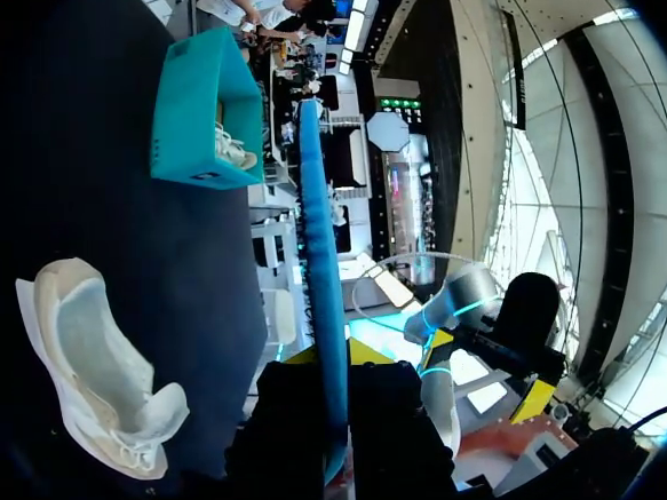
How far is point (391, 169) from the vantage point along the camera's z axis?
264.16 inches

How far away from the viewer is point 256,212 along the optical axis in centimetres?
349.3

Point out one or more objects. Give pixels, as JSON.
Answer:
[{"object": "insole", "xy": [320, 298]}, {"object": "shoe", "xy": [92, 366]}]

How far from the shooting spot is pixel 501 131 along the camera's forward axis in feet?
14.168

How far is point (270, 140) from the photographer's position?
181.2 cm

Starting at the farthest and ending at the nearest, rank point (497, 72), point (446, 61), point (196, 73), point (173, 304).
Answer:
1. point (446, 61)
2. point (497, 72)
3. point (173, 304)
4. point (196, 73)

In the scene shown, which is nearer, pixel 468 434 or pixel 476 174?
pixel 468 434

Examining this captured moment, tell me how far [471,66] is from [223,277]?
658.5 cm

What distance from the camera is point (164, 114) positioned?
0.302 meters

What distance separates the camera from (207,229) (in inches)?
22.54

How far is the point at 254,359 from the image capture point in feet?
2.625

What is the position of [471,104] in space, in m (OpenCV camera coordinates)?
(3.261, -3.447, 4.283)

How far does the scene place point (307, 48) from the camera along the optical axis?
10.015ft

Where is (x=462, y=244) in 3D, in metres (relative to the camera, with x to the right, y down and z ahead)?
(3.332, -0.138, 5.625)

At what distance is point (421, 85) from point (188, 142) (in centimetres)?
774.9

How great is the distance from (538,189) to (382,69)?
593.6 centimetres

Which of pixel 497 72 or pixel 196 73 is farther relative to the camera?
pixel 497 72

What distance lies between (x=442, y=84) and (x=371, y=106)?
231.3cm
